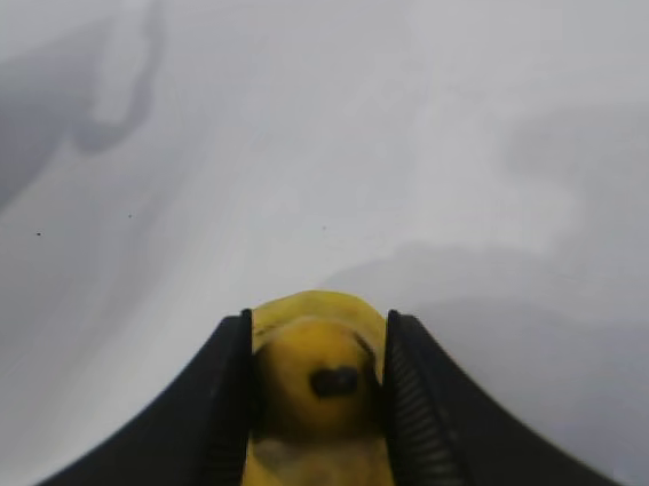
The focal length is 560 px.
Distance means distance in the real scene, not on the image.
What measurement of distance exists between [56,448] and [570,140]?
0.237 meters

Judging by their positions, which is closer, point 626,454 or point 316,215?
point 626,454

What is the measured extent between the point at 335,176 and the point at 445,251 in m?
0.066

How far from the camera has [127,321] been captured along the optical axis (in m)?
0.234

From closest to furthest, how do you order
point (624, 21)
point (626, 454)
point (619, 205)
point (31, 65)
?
1. point (626, 454)
2. point (619, 205)
3. point (624, 21)
4. point (31, 65)

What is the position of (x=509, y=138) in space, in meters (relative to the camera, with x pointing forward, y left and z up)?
(0.248, -0.082, 0.046)

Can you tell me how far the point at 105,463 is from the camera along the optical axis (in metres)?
0.068

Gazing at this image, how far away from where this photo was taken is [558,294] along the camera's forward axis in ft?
0.655

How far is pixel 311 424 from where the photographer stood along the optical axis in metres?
0.114

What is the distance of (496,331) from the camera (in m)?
0.197

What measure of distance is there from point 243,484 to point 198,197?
6.47 inches

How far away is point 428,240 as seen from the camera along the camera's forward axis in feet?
0.740

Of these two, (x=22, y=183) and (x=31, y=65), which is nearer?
(x=22, y=183)

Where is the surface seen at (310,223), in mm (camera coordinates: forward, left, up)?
(244, 6, 8)

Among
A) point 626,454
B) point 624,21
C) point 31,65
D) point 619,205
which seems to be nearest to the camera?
point 626,454

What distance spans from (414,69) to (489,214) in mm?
103

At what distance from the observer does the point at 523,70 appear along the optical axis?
0.270 m

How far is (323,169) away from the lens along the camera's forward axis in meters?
0.262

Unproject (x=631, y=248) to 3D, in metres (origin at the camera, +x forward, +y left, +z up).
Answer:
(0.204, -0.110, -0.002)

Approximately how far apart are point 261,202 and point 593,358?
0.148 metres

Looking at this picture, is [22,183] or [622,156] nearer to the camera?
[622,156]

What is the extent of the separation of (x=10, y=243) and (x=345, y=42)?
8.03 inches

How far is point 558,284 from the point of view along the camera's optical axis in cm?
20.2
